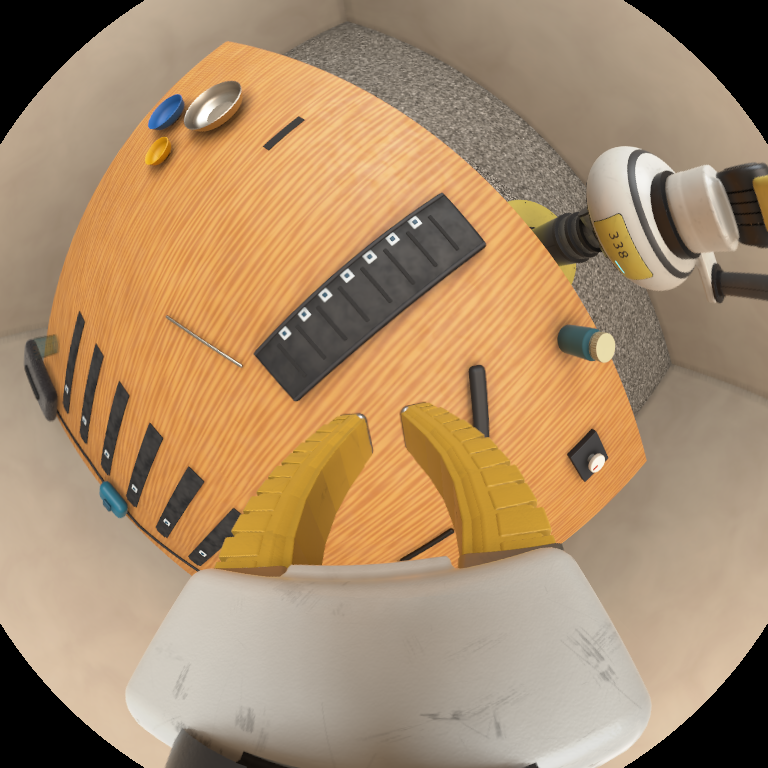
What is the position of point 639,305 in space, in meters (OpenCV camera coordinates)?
(1.614, -0.496, 1.133)

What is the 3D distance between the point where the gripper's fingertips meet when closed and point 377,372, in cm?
37.5

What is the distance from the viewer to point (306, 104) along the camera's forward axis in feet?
1.21

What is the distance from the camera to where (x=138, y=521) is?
0.72 m

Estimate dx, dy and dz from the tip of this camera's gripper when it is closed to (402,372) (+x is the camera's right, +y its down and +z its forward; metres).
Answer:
(0.035, -0.052, 0.370)

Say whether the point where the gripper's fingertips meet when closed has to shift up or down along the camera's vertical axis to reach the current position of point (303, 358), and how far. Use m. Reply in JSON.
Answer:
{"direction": "up", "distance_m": 0.079}

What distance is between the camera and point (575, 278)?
1.12 metres

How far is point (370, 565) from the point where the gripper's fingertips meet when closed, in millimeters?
117

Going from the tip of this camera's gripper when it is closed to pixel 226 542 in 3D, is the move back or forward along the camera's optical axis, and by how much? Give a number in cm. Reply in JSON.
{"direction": "back", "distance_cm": 10.2}

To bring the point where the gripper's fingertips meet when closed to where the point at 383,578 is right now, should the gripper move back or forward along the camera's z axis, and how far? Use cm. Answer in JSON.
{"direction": "back", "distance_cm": 12.2}

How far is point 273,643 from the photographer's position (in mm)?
27

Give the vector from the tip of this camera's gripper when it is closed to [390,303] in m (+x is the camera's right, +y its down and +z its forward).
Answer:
(0.010, -0.176, 0.318)

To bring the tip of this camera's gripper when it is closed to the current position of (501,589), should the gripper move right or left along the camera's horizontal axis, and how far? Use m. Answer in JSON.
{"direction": "right", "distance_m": 0.018}

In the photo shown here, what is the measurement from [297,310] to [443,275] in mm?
277

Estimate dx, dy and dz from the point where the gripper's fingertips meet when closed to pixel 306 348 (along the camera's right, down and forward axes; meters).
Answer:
(-0.150, -0.097, 0.341)

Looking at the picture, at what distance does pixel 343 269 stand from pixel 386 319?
0.399 ft

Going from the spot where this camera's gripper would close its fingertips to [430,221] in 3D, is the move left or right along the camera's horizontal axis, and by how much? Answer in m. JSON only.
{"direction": "right", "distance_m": 0.085}

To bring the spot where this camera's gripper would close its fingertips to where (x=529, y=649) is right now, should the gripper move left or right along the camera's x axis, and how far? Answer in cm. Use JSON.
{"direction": "right", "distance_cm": 1.9}

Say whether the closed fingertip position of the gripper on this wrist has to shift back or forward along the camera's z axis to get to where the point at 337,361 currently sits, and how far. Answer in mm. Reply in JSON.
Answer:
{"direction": "forward", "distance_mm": 339}

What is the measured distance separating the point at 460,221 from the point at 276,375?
471 millimetres
